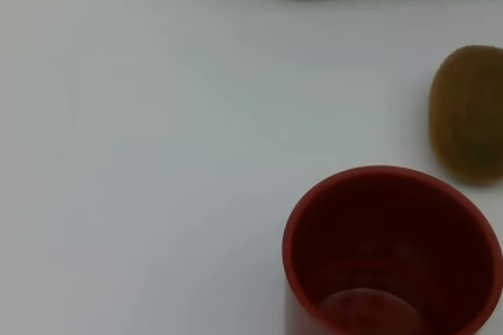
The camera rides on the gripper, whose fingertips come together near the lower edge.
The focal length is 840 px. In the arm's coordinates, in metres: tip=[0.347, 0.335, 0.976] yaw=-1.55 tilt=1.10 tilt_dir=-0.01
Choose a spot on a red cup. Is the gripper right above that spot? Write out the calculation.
Red cup: pixel (394, 298)
Going straight down, the gripper lands: below the picture
Error right in the picture ≈ 0.099 m
Error up in the picture ≈ 0.135 m
Picture right, in the arm's axes = (cos(yaw), sin(yaw)) = (cos(-1.55), sin(-1.55)) = (0.021, -1.000)
Picture up, in the arm's axes = (-sin(yaw), cos(yaw)) = (1.000, 0.021)
Move = error right · picture right + error up · picture up = 0.099 · (0.021, -1.000) + 0.135 · (1.000, 0.021) = (0.137, -0.096) m
Goal = tip + move = (0.347, 0.335) + (0.137, -0.096) = (0.484, 0.239) m
Distance to move = √(0.137² + (-0.096)²) = 0.167 m
Lined up (within 0.02 m)? 0.167 ≥ 0.02, so no
